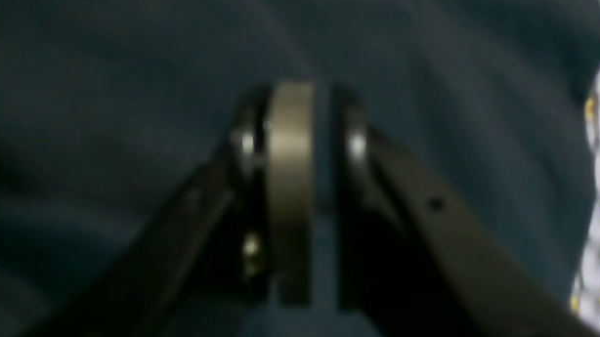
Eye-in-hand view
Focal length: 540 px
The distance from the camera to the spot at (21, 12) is 15.0 cm.
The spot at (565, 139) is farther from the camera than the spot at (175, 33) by 9.5 cm.
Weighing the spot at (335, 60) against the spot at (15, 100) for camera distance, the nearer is the spot at (15, 100).
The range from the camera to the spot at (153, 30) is 16.8 cm.
